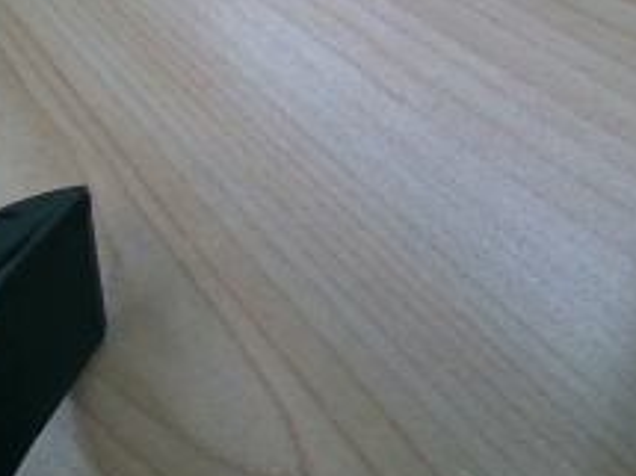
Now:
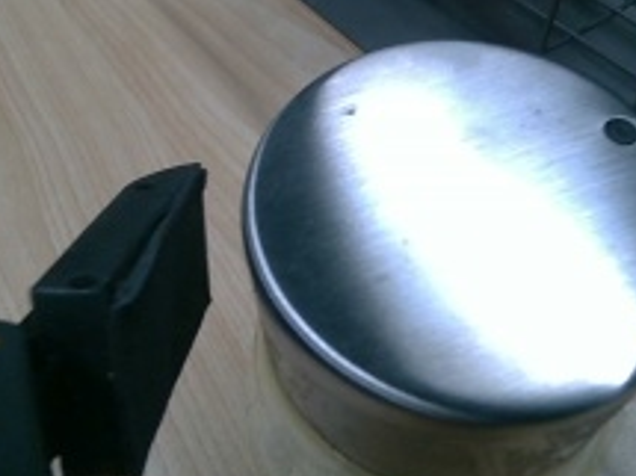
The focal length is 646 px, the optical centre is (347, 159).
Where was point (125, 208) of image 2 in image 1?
on the gripper
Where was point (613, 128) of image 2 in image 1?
moved
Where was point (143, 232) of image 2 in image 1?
on the gripper
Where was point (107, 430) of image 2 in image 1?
on the gripper
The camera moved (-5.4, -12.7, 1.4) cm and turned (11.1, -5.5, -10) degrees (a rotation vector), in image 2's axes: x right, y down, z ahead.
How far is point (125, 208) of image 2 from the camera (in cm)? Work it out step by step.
Same point in image 1: it moves with the camera, so can't triangulate
Estimated depth ≈ 8.1 cm
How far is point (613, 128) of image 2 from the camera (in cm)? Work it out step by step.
Same point in image 1: it moved, so can't triangulate
Estimated depth ≈ 7.6 cm
